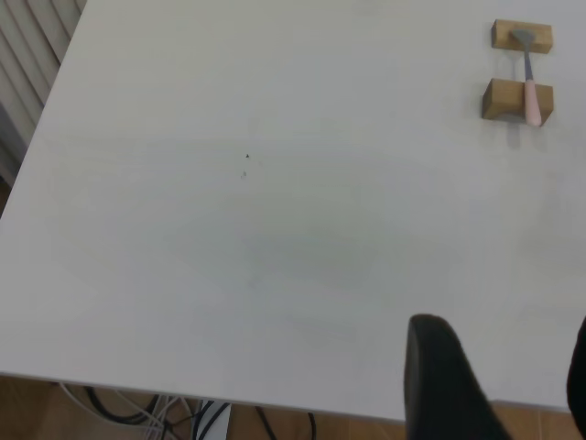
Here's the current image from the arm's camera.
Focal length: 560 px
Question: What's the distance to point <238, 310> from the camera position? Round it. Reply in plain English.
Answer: 48 centimeters, roughly.

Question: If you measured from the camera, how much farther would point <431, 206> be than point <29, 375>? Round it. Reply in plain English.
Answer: Depth difference is 8 centimeters.

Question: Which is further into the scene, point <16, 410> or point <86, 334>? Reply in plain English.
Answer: Point <16, 410> lies farther out.

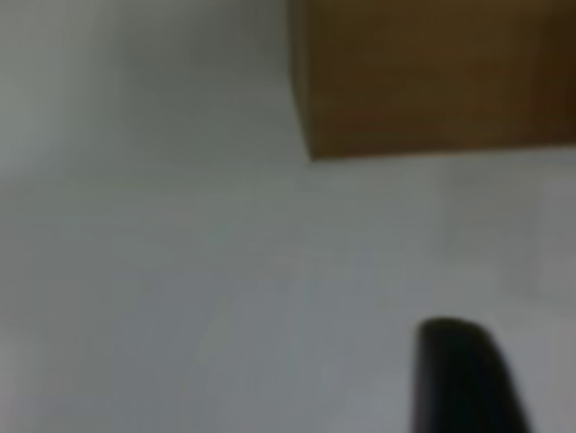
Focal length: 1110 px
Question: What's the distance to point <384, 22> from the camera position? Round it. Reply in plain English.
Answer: 13 centimeters, roughly.

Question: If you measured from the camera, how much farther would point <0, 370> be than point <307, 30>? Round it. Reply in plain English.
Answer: Depth difference is 5 centimeters.

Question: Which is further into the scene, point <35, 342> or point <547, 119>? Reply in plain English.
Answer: Point <35, 342> lies farther out.

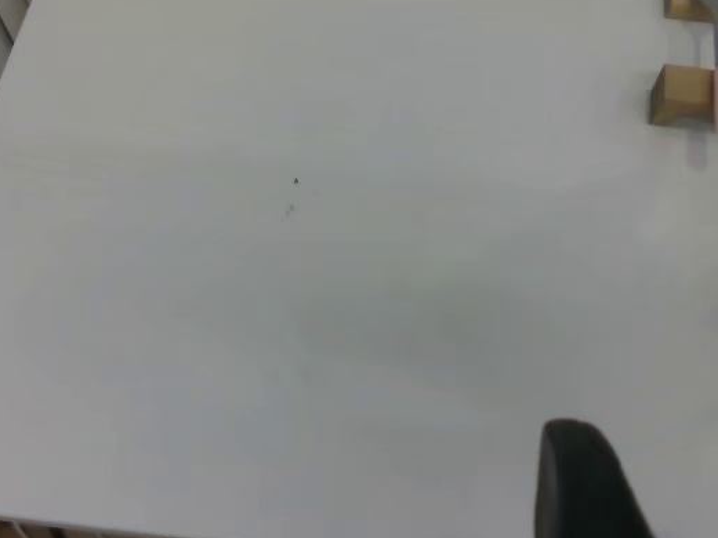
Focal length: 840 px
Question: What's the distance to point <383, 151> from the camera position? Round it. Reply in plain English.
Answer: 57 centimeters, roughly.

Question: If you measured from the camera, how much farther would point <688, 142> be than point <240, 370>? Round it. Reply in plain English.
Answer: Depth difference is 8 centimeters.

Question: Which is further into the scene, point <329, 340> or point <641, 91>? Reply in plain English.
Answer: Point <641, 91> lies farther out.

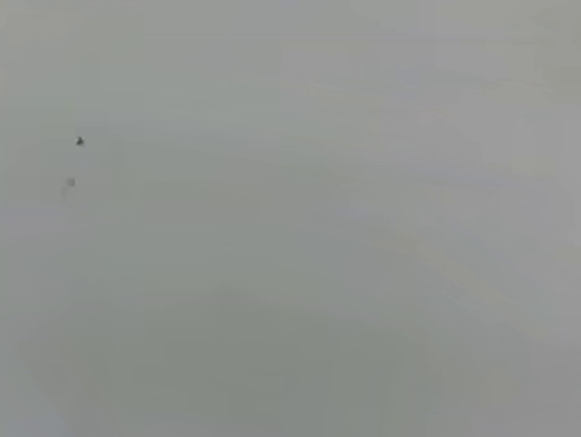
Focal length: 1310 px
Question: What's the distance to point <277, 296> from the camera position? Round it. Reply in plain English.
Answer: 52 centimeters, roughly.

